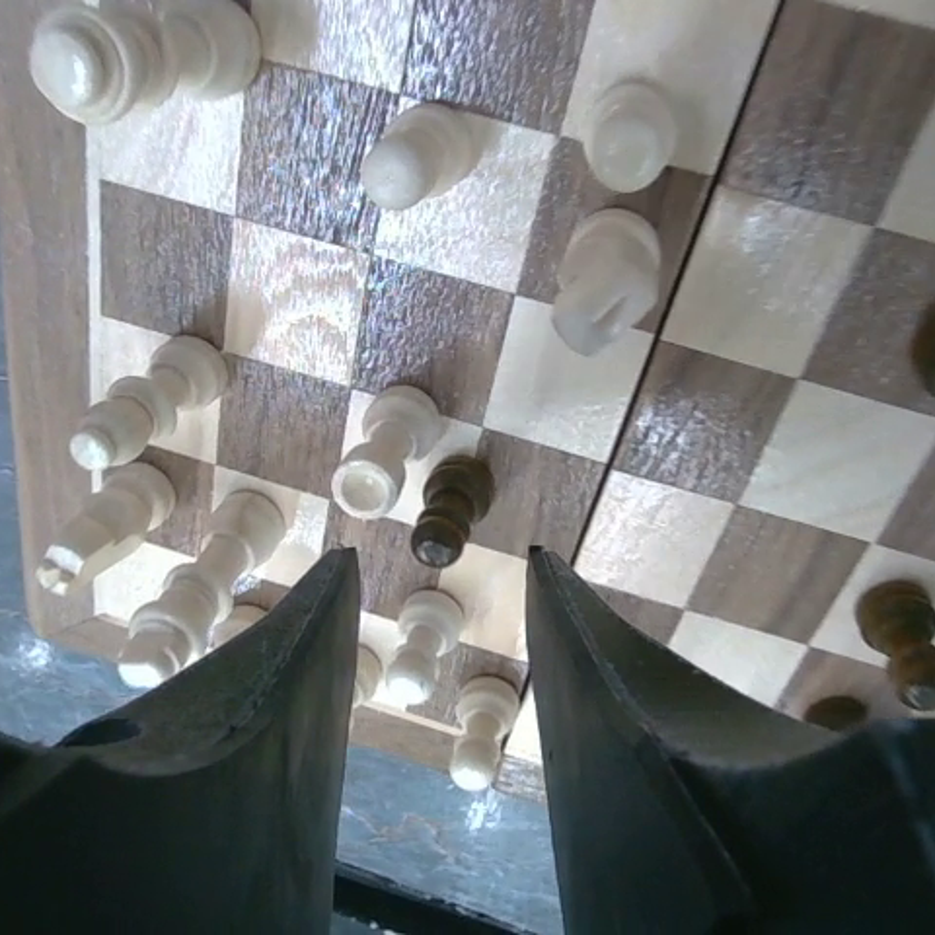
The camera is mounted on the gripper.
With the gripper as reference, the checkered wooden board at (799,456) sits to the right.
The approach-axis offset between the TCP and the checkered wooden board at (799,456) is 0.029 metres.
